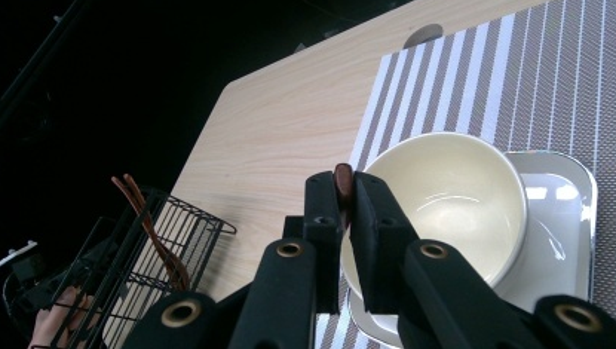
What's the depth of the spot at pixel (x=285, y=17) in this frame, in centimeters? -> 145.7 cm
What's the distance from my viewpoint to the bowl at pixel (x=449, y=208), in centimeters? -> 24.6 cm
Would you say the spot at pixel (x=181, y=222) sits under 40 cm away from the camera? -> no
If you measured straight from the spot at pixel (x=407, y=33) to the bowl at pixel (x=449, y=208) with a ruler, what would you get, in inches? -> 10.2 in
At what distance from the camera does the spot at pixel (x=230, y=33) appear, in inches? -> 51.9 in
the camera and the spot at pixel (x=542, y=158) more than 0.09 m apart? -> yes
